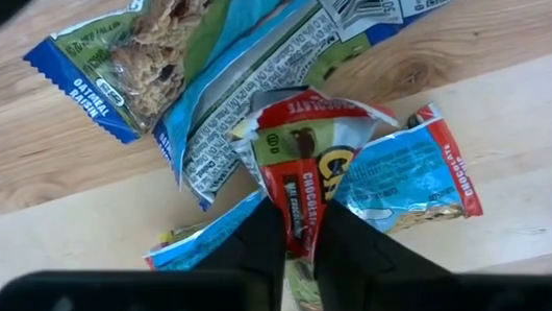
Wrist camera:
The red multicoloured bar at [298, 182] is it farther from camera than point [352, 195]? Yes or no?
No.
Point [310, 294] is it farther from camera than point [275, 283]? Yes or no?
Yes.
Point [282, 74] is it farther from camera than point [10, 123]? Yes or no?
No.
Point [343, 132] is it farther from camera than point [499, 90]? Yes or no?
No.
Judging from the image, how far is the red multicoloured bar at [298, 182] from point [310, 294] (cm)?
4.5 cm.
